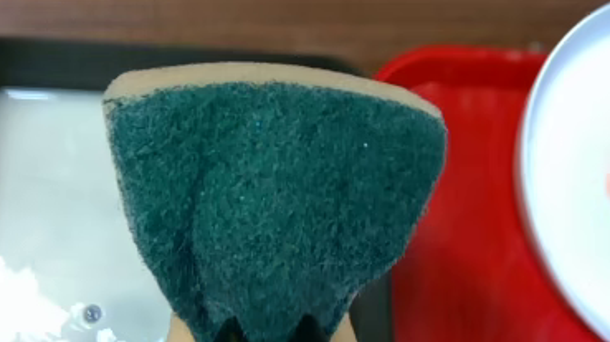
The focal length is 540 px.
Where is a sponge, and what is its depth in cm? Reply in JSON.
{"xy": [281, 156], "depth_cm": 8.5}
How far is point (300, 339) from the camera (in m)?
0.083
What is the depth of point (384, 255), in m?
0.096
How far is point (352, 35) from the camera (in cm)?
28.2
